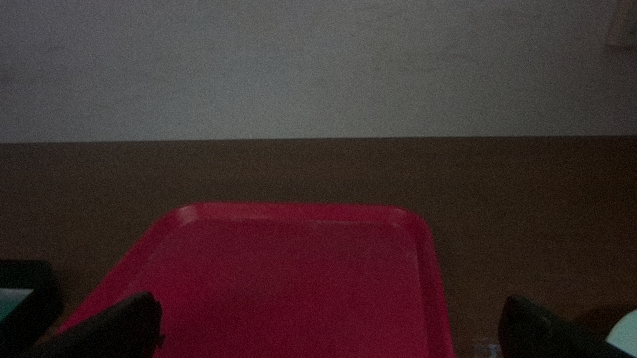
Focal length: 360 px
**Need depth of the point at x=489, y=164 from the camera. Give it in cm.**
51.3

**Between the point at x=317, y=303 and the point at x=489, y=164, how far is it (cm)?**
34.7

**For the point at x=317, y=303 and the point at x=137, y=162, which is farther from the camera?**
point at x=137, y=162

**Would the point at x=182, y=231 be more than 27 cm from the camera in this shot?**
yes

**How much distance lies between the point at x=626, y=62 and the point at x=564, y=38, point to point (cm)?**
10.4

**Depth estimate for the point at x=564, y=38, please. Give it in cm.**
51.6

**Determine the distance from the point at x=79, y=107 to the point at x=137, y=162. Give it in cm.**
18.3

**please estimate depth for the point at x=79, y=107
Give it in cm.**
65.9

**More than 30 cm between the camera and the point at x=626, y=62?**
yes

